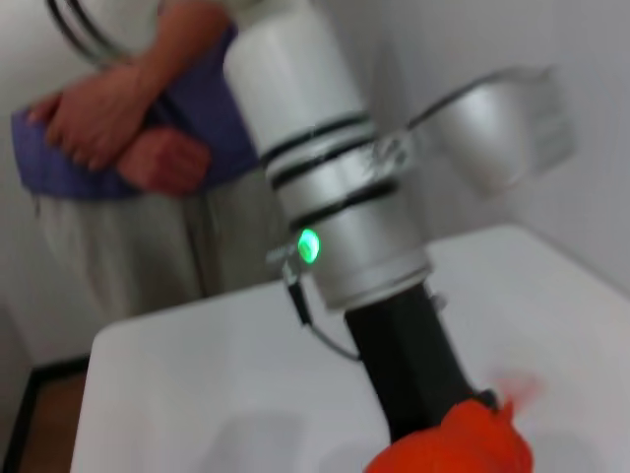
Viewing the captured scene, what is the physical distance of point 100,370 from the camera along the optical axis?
25.09 inches

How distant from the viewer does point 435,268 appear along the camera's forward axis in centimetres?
72.7

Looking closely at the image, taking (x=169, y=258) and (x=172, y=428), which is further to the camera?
(x=169, y=258)

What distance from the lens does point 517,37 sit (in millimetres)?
688

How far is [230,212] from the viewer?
2.994 feet

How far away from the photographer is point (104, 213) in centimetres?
85.4

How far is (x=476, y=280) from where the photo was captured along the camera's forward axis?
2.242 ft

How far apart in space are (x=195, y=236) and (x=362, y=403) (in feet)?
1.58

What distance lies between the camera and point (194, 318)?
2.292 feet

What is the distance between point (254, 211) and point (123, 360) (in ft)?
1.11

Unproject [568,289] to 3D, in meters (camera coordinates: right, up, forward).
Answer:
(0.264, -0.055, 0.642)

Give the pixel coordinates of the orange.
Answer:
(453, 447)

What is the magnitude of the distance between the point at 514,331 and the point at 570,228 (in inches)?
7.34

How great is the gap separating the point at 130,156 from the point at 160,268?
0.24m

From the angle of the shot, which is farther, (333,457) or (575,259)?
(575,259)

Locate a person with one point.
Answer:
(128,128)

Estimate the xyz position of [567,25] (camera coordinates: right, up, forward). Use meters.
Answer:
(0.245, 0.212, 0.600)

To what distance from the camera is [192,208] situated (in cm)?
90.5
